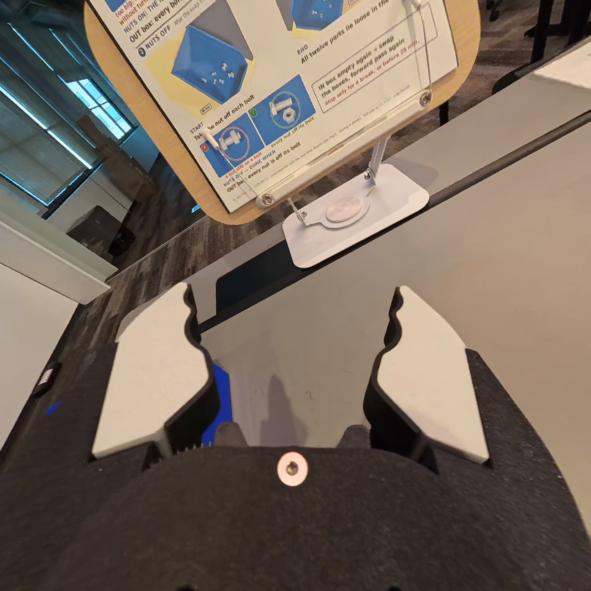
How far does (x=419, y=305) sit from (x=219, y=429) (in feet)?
0.295

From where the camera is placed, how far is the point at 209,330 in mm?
420

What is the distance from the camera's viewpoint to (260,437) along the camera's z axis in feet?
0.907

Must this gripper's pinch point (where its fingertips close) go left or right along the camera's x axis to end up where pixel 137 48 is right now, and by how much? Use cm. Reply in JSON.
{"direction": "left", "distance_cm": 14.8}

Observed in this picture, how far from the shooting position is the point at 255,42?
0.777 feet

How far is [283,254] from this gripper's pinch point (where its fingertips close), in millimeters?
310

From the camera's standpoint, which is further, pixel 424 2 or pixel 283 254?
pixel 283 254

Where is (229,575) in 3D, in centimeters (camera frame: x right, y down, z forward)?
(-1.0, 4.2, 3.7)

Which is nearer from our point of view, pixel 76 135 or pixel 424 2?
pixel 424 2

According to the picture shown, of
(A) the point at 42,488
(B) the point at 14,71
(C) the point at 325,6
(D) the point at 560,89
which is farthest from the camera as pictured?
(B) the point at 14,71

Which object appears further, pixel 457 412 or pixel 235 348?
pixel 235 348

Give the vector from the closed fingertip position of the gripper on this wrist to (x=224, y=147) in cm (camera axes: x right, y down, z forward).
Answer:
(-7.7, -15.5, 12.9)

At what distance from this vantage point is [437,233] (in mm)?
325

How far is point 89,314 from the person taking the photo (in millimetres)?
2677

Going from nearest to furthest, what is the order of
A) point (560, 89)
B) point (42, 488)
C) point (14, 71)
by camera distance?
point (42, 488) < point (560, 89) < point (14, 71)

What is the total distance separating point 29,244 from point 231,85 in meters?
3.197

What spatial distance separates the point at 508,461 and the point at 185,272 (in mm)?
2376

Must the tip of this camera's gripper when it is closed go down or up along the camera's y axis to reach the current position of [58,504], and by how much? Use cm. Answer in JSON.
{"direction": "down", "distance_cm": 4.7}

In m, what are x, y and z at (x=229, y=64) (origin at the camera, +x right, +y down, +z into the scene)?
(-0.064, -0.226, 0.243)

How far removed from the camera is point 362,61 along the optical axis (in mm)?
247

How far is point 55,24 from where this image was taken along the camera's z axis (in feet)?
13.740

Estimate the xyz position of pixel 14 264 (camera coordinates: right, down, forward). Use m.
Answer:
(-2.713, -0.299, 2.398)

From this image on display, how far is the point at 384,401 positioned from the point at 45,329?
3445mm

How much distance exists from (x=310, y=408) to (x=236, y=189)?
0.261 meters

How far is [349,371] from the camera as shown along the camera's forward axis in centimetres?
27.4

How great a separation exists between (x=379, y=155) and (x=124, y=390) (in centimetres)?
40.8

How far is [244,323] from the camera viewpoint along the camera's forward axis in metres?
0.391
